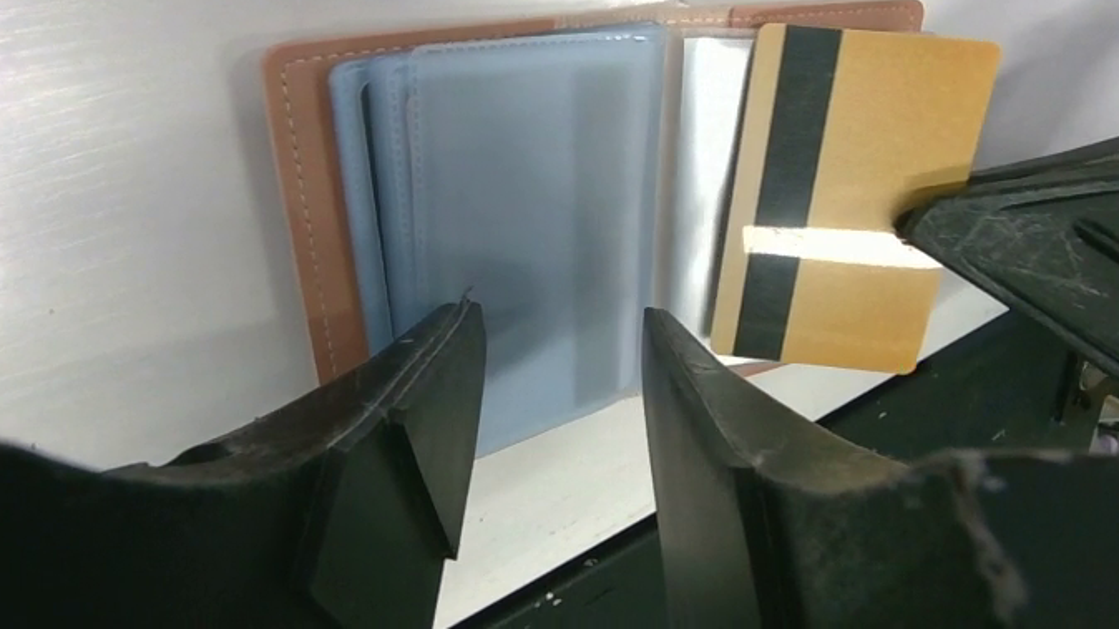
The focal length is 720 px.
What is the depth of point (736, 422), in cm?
8.4
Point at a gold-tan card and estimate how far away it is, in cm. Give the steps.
Location: (854, 188)
Edge pixels: (822, 363), (879, 31)
Size in the image = sqrt((879 - 822)**2 + (363 - 31)**2) = 337 px
Real size ~ 8.4 cm
Distance = focal length * real size / size in the image = 720 * 8.4 / 337 = 17.9 cm
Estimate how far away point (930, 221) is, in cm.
16.3
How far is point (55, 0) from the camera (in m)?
0.11
